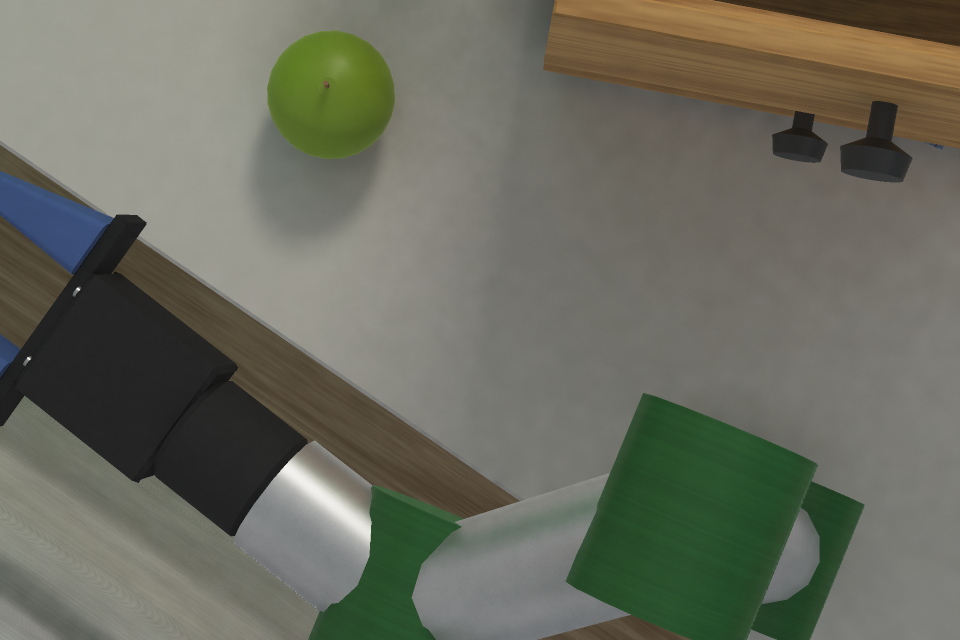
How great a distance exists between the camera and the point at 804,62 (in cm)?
78.5

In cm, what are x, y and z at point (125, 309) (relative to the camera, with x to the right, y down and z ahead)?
(-13.7, -0.4, 84.7)

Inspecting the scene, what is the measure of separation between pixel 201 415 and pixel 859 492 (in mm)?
435

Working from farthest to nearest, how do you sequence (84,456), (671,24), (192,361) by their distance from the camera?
1. (84,456)
2. (192,361)
3. (671,24)

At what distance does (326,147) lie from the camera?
1.107 metres

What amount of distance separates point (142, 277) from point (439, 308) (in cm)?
73.2

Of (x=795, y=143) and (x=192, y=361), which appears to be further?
(x=795, y=143)

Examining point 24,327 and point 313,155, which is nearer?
point 313,155

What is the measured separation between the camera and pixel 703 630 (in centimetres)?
73.7

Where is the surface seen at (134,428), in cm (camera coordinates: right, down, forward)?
(-13.3, 4.2, 84.8)

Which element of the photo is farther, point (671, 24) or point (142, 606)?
point (142, 606)

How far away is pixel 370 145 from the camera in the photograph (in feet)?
3.689

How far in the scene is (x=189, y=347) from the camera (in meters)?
0.844

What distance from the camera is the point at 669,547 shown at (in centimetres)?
73.5

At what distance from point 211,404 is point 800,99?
0.259m

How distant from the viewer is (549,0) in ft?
3.789

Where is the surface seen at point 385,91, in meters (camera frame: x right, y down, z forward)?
(-0.048, -0.115, 1.107)

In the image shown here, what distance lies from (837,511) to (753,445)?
0.263 metres

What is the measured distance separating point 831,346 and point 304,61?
1.019 feet

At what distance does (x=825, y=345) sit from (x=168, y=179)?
1.163 ft

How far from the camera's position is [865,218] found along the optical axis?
1.150 meters

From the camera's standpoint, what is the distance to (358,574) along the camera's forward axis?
32.47 inches

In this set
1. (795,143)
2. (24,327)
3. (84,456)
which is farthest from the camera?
(24,327)
